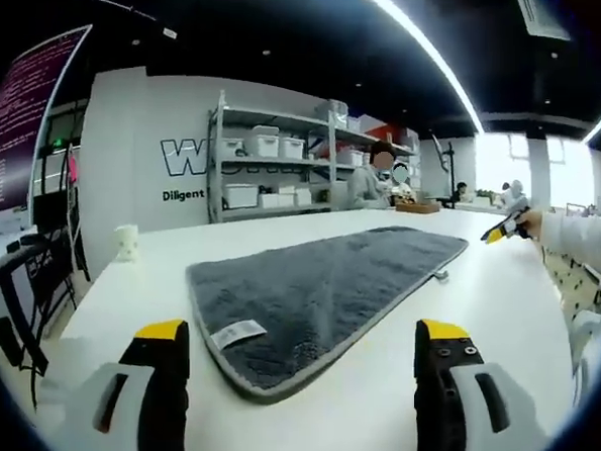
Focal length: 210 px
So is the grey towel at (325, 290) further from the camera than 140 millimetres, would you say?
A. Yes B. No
A.
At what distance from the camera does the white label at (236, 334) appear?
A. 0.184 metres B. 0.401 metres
A.
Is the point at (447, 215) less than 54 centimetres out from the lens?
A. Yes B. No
B.
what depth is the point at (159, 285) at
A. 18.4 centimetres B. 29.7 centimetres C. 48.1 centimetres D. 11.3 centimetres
B.
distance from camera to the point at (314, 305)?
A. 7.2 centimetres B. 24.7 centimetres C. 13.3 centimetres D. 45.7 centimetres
B.
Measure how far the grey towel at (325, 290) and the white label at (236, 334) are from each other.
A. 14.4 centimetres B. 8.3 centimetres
A.
